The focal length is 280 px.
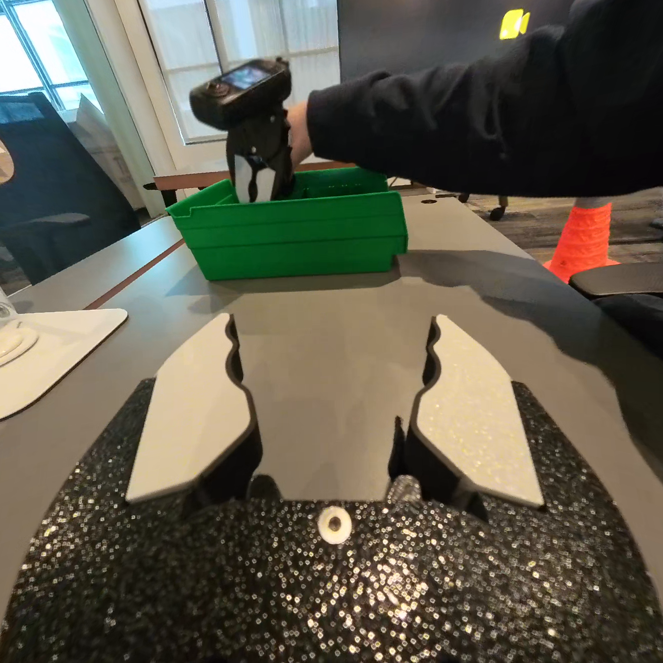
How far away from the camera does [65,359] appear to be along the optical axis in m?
0.279

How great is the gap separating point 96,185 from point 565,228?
7.152ft

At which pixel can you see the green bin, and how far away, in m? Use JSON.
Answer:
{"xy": [294, 229], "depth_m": 0.344}

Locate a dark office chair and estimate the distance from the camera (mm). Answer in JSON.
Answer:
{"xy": [46, 186], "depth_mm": 920}

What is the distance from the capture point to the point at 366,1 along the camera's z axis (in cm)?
191.7

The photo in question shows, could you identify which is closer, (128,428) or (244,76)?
(128,428)

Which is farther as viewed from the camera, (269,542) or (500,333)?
(500,333)

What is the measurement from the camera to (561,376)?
0.215 m

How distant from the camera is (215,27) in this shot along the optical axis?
3008 millimetres

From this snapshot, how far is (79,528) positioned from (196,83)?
15.342 ft

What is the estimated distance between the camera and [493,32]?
197.4cm

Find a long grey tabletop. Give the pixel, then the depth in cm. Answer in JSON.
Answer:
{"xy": [334, 340], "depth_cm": 27.2}

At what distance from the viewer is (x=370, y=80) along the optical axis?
0.322 m

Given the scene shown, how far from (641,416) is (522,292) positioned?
0.166 metres

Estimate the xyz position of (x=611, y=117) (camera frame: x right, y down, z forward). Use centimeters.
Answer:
(22.7, -17.3, 22.5)

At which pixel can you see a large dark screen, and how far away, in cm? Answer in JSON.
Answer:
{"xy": [412, 36], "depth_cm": 200.1}

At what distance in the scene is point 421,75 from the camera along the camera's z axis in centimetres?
30.4

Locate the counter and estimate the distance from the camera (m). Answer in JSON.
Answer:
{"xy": [323, 358], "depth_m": 0.253}

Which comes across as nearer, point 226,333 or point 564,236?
point 226,333

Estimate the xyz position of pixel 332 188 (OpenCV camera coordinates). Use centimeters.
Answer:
(0.1, -25.5, 49.5)

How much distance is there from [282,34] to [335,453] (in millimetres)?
4398

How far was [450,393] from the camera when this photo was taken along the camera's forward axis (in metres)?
0.082
